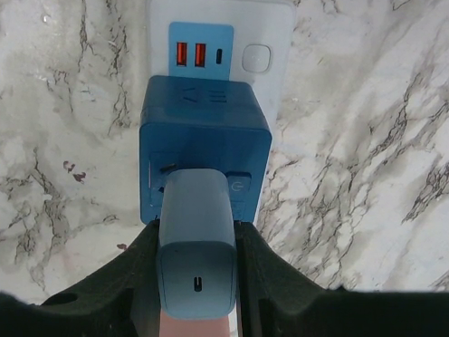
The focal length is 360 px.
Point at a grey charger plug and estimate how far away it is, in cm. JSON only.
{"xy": [195, 251], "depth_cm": 11.8}
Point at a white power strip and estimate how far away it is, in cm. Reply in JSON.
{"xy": [268, 29], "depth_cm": 18.8}
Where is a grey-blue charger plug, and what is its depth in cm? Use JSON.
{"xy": [195, 201], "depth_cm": 13.4}
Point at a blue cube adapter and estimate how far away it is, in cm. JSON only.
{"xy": [205, 156], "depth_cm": 16.1}
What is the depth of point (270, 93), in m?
0.209
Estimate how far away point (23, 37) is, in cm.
20.6
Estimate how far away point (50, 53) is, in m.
0.213
